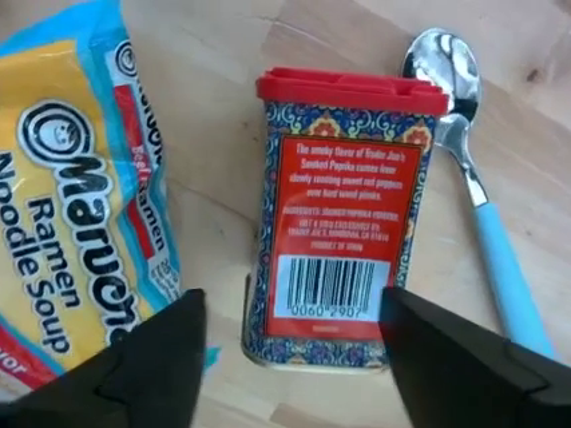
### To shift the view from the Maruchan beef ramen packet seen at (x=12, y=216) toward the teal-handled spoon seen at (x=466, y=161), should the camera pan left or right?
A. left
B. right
B.

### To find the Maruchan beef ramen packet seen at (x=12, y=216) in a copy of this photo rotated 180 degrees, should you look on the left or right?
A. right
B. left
A.

